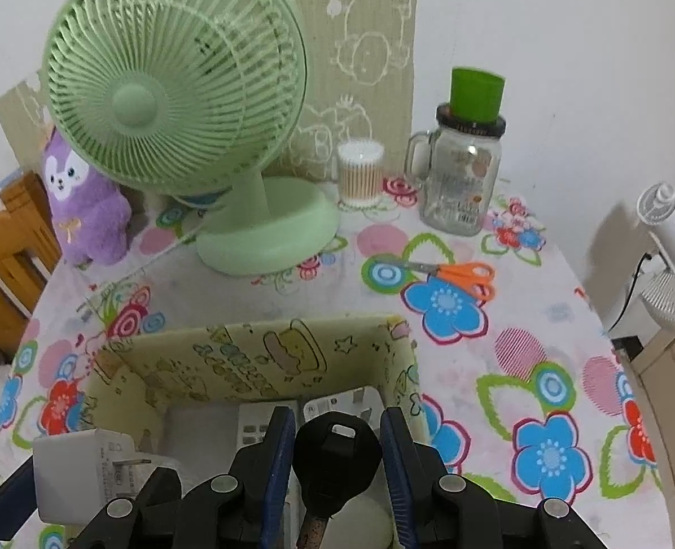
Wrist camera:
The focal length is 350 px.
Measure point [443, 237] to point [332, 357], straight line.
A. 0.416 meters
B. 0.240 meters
B

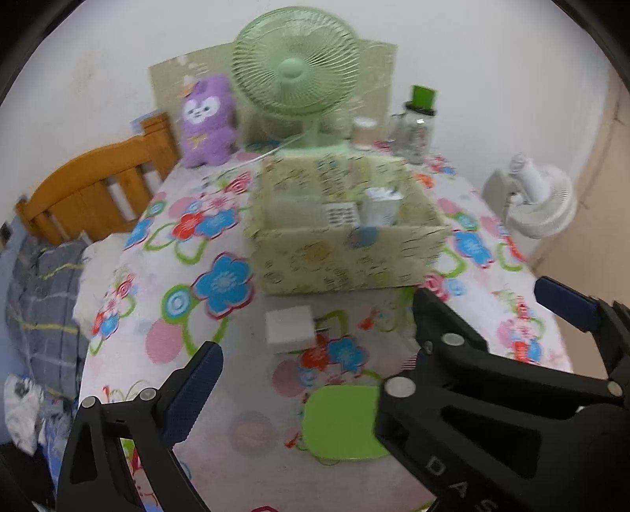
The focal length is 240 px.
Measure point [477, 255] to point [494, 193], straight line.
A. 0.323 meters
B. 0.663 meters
B

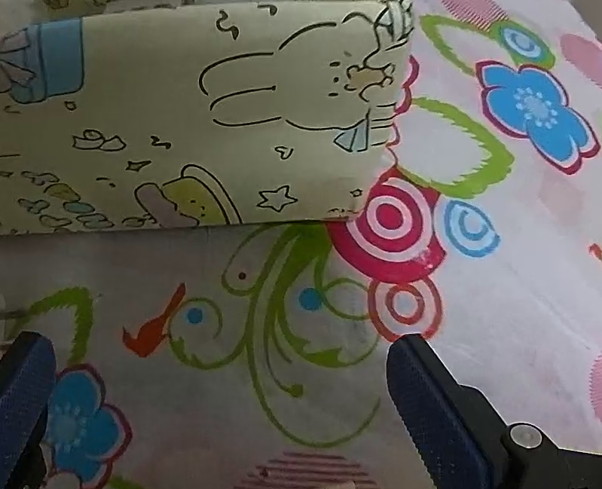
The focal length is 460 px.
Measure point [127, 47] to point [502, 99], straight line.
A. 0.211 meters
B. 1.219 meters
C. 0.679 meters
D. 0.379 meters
A

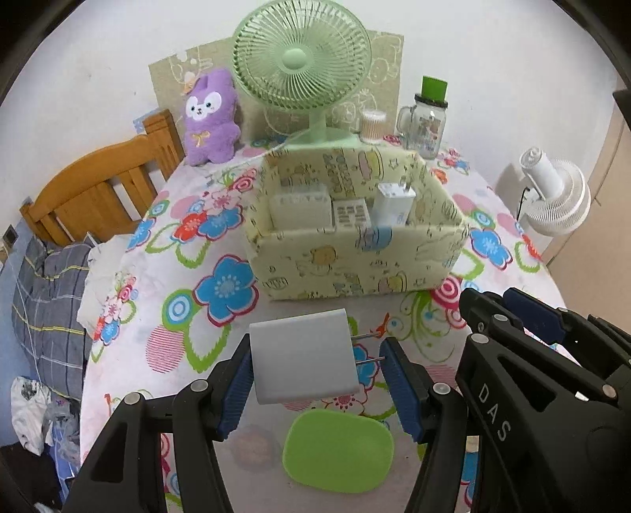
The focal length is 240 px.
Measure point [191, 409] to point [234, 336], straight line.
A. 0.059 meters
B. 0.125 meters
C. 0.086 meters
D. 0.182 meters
D

